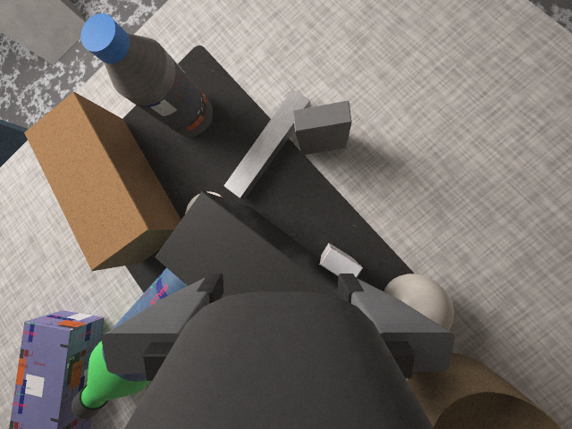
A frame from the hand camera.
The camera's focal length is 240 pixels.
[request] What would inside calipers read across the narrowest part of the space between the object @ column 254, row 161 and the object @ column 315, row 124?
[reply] 1.2 cm
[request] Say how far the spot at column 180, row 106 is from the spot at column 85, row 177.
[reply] 12.0 cm
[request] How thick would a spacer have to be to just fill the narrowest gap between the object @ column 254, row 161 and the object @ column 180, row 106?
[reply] 6.9 cm
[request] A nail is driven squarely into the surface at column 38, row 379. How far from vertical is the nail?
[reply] 0 deg
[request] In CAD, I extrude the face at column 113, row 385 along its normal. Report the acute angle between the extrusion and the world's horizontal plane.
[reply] 65 deg
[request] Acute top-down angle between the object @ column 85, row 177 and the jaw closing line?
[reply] 56 deg
